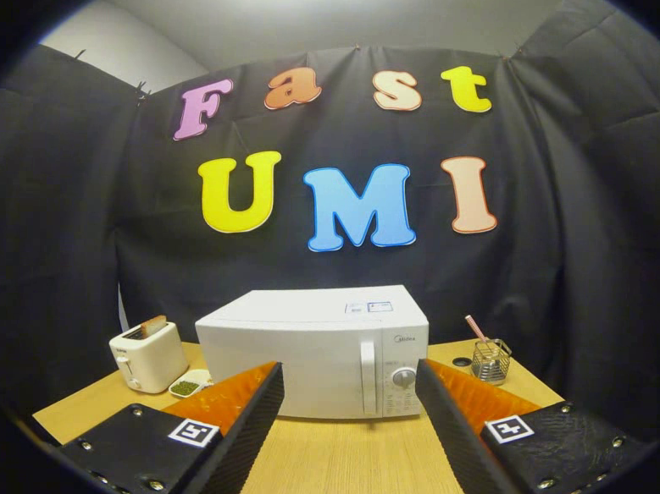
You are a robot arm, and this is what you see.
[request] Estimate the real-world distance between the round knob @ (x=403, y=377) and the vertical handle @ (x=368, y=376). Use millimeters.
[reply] 58 mm.
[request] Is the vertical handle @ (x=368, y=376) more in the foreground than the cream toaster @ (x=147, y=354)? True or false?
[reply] True.
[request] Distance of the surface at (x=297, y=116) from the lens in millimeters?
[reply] 883 mm.
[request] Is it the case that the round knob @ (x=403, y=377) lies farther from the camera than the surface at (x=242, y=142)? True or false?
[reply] False.
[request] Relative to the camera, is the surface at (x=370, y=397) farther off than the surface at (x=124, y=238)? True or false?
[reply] False.
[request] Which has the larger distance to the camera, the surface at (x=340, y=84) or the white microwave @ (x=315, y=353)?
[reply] The surface at (x=340, y=84).
